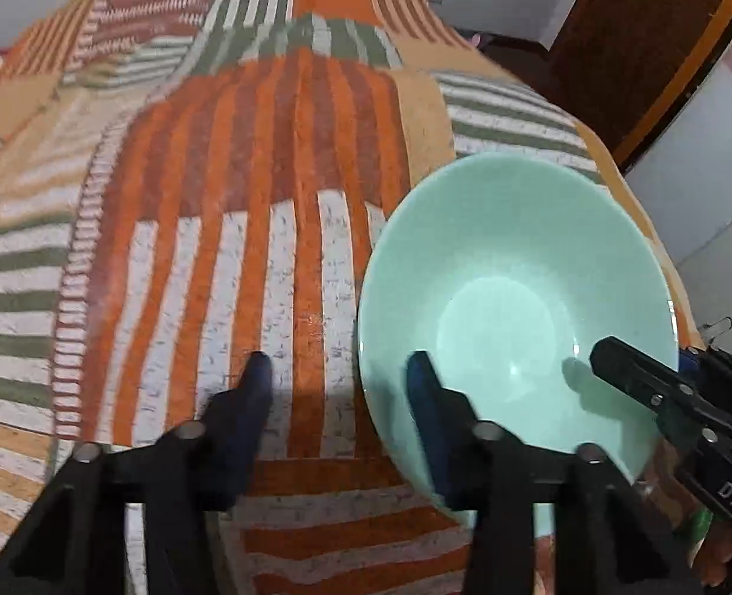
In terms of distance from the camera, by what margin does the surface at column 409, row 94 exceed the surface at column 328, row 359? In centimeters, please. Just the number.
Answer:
7.8
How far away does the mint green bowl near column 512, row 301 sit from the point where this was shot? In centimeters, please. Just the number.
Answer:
16.1
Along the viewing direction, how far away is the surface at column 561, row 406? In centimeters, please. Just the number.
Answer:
14.8
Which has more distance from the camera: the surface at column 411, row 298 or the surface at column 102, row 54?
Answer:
surface at column 102, row 54
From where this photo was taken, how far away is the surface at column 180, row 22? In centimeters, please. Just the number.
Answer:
29.0
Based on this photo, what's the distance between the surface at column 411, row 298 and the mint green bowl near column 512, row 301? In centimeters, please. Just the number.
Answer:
5.9
